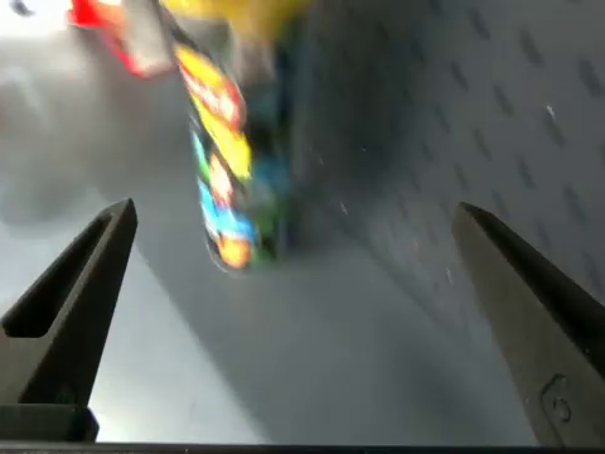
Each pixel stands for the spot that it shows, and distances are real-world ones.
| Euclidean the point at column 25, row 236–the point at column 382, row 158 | 11.9 inches |
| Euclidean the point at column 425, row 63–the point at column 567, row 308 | 7.6 inches |
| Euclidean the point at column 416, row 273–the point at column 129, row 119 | 13.1 inches |
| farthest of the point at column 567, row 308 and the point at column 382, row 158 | the point at column 382, row 158 |
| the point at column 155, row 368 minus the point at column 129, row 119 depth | -6.2 inches |
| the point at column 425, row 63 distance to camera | 9.7 inches |
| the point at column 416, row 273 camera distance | 12.5 inches |
